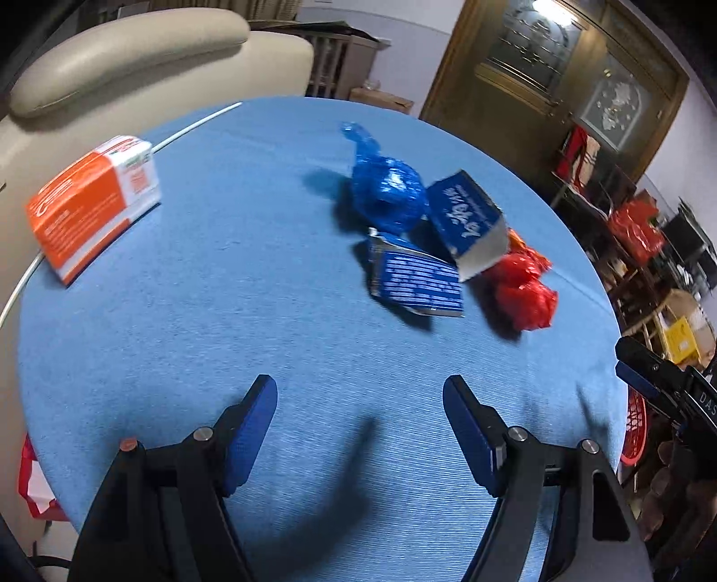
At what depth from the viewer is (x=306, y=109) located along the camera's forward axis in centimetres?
43.3

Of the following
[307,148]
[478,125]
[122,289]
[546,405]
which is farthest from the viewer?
[478,125]

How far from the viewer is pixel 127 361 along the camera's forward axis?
0.128 metres

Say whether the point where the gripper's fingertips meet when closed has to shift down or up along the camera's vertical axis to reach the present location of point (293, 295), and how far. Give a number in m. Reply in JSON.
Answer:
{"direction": "up", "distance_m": 0.043}

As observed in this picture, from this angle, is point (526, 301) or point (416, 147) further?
point (416, 147)

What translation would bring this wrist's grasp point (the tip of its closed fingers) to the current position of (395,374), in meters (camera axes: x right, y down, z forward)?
(0.025, 0.008, 0.041)

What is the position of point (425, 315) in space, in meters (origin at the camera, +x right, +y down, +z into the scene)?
(0.048, 0.006, 0.190)

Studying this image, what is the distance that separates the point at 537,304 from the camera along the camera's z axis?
18.9cm

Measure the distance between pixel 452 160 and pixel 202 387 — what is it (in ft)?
1.661

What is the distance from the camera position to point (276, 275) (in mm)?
193

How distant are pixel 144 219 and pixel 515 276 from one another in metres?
0.337

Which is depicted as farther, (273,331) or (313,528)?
(273,331)

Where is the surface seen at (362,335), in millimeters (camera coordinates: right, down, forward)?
(4, 19, 182)

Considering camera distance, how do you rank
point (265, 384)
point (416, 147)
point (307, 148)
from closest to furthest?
point (265, 384), point (307, 148), point (416, 147)

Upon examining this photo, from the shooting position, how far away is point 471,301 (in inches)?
8.96

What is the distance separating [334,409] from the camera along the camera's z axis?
0.150m

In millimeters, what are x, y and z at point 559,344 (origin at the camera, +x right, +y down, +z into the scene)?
(212, 38, 229)

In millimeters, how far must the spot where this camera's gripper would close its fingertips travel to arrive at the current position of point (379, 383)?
40

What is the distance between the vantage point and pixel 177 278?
170 mm

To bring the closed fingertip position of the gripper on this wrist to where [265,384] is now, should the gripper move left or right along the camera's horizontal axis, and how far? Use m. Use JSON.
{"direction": "left", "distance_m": 0.036}

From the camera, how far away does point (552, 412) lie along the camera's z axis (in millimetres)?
181

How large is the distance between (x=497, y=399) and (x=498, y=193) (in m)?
0.375

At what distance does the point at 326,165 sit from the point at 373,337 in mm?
233

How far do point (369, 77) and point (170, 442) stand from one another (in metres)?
2.651

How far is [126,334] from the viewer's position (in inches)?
5.36

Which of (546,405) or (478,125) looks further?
(478,125)

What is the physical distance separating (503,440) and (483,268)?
0.591 ft
